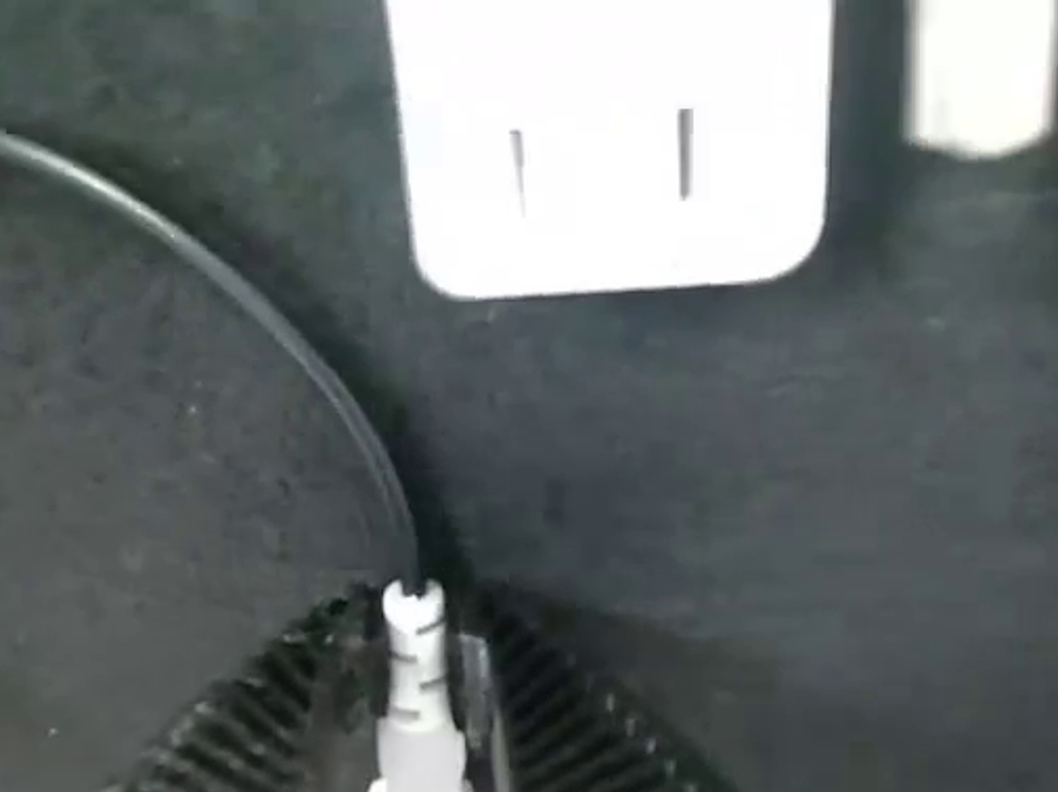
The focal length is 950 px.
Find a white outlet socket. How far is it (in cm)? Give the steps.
Location: (619, 145)
Opposite edges: (403, 150), (826, 150)
Apparent span = 826 - 403 = 423 px
Physical span ≈ 4.1 cm
Distance from the camera = focal length * physical span / apparent span = 950 * 4.1 / 423 = 9.2 cm
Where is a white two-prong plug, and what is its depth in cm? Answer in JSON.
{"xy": [422, 765], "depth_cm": 13.0}
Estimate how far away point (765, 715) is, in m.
0.13
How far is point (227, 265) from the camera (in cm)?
11.2
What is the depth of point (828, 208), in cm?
9.7
